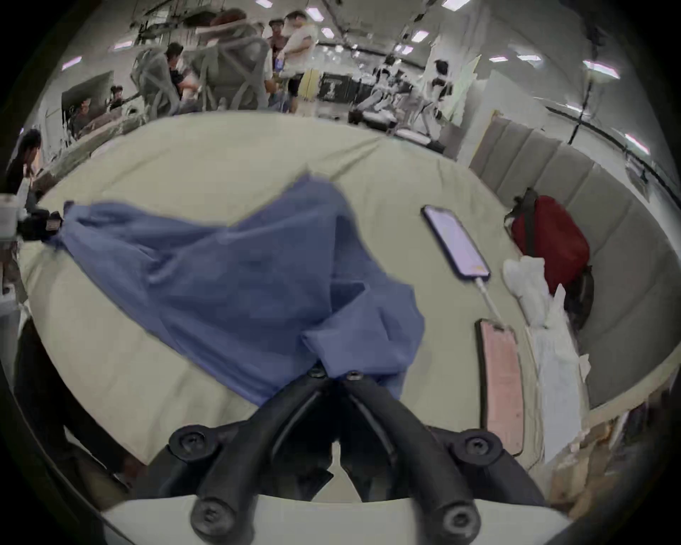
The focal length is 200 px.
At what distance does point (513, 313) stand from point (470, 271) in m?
0.104

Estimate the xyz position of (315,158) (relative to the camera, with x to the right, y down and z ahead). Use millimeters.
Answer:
(-57, -258, 406)

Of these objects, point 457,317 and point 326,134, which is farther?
point 326,134

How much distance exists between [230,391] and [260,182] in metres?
0.304

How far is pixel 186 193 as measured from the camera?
24.9 cm

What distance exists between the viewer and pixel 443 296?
0.226 metres

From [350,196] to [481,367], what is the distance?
0.309m

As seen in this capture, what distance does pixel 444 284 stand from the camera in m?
0.239

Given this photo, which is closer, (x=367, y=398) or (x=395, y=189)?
(x=367, y=398)

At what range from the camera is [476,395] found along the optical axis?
0.494ft

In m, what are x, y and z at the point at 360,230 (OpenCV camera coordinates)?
(0.027, -0.058, 0.270)

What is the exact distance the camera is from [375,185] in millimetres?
368

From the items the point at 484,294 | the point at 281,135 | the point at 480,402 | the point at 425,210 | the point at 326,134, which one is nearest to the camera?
the point at 480,402

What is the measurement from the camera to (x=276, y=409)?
0.061 metres

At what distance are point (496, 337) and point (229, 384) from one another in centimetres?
28.1

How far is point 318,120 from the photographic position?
2.500 ft

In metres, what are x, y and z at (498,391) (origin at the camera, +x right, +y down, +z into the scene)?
(0.168, 0.126, 0.146)

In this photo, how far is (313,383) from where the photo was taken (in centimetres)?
8.1

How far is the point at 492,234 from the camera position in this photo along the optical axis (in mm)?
372

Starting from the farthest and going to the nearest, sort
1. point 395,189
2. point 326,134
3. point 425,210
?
point 326,134, point 395,189, point 425,210

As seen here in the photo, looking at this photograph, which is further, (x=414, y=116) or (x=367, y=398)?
(x=414, y=116)

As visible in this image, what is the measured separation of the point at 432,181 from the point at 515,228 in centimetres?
26.0

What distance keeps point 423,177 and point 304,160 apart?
0.314 m
